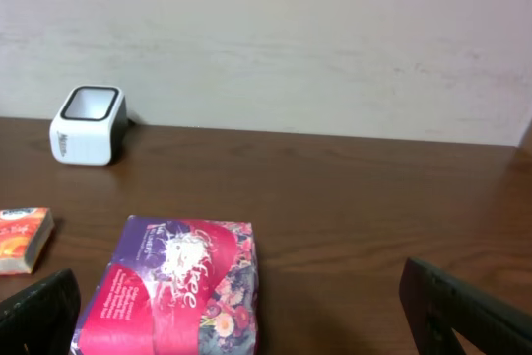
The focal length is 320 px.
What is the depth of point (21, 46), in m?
0.525
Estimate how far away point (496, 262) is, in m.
0.343
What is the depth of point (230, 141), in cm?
56.3
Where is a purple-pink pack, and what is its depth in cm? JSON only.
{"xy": [175, 286], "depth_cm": 22.5}
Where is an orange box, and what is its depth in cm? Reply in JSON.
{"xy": [9, 240], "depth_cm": 29.1}
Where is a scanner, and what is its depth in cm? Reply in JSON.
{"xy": [89, 124], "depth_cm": 43.8}
